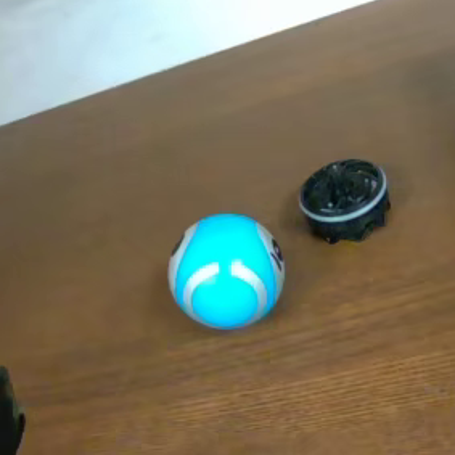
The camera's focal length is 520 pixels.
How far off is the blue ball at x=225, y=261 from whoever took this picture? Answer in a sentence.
It's 25.1 centimeters away.

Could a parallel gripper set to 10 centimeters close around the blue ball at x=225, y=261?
yep

